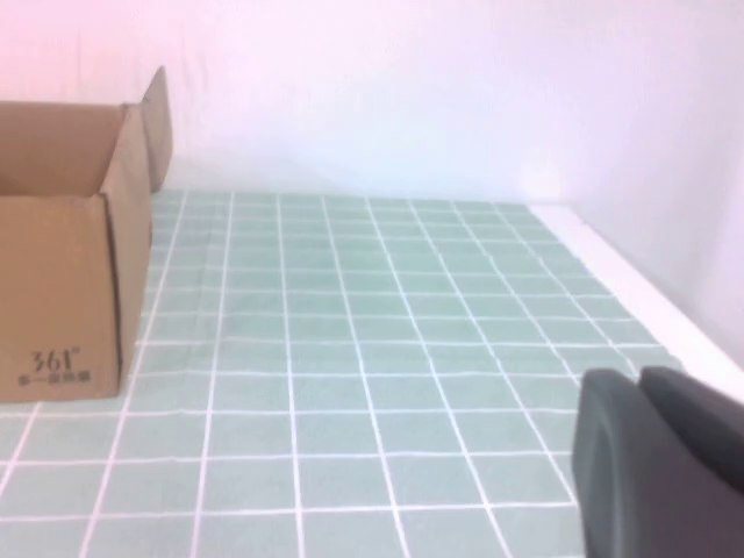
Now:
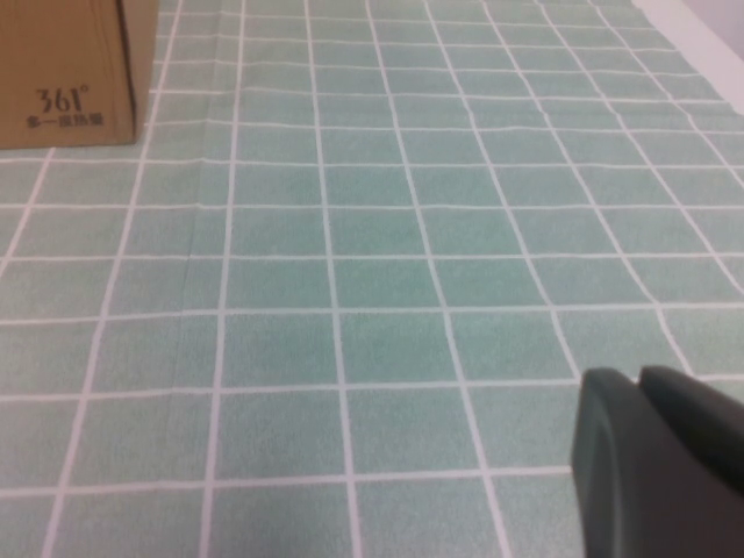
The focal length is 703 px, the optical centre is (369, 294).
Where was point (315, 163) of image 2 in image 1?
[287, 411]
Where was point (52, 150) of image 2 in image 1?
[39, 404]
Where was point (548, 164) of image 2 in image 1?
[502, 409]
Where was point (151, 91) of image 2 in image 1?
[137, 343]
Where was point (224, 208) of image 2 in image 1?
[199, 461]
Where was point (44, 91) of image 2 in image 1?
[38, 353]
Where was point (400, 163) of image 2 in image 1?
[366, 409]
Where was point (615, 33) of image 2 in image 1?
[556, 281]
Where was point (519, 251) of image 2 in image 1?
[479, 500]
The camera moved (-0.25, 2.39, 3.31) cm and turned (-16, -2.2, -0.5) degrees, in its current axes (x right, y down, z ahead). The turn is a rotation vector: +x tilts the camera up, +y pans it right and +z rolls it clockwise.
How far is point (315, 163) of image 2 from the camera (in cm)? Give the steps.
Same point in image 1: (287, 411)
Lens distortion: small
Without the rotation = (287, 411) rotated by (16, 2.2, 0.5) degrees = (315, 213)
Disparity in y = 213 − 163 = 50 px
Pixels from centre = 213 − 294 = -81 px
Depth = (focal length × move down − pixels from centre × move ahead) / disparity = (703 × 2.39 − (-81) × 3.31) / 50 = (1680.17 − (-268.11)) / 50 = 1948.28 / 50 = 39.0 cm
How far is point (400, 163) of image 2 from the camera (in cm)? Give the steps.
Same point in image 1: (366, 409)
Lens distortion: small
Without the rotation = (366, 409) rotated by (16, 2.2, 0.5) degrees = (393, 211)
Disparity in y = 211 − 163 = 48 px
Pixels from centre = 211 − 294 = -83 px
Depth = (focal length × move down − pixels from centre × move ahead) / disparity = (703 × 2.39 − (-83) × 3.31) / 48 = (1680.17 − (-274.73)) / 48 = 1954.9 / 48 = 40.7 cm
